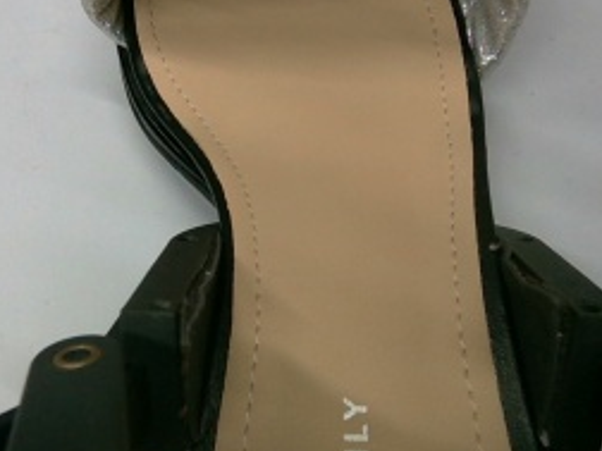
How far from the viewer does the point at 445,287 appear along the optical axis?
79 mm

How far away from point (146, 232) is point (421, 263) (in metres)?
0.074

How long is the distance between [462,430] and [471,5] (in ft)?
0.261

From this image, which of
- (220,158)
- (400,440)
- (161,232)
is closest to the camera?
(400,440)

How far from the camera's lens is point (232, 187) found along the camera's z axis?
0.287 ft

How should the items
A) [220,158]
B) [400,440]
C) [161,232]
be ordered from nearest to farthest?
1. [400,440]
2. [220,158]
3. [161,232]

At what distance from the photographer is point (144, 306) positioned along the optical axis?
0.068 metres

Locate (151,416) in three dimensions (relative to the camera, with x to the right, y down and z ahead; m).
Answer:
(-0.020, 0.025, 0.068)

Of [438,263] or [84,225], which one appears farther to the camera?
[84,225]

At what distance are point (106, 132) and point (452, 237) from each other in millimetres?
97

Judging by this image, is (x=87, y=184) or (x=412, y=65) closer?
(x=412, y=65)

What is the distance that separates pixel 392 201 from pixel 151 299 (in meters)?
0.041

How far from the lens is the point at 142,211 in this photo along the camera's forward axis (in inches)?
5.12

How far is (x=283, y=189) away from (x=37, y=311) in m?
0.076

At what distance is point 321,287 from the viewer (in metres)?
0.078

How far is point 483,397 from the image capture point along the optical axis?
71mm

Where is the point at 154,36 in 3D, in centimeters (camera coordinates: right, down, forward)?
(-3.0, -3.9, 10.7)

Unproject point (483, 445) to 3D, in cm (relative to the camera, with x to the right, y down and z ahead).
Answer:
(2.4, 2.9, 6.8)

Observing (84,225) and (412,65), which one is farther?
(84,225)

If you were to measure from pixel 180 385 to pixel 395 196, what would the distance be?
0.045m

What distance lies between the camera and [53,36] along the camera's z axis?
0.482 feet

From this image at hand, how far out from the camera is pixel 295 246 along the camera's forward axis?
0.266 feet

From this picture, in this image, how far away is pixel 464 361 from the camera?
74 mm
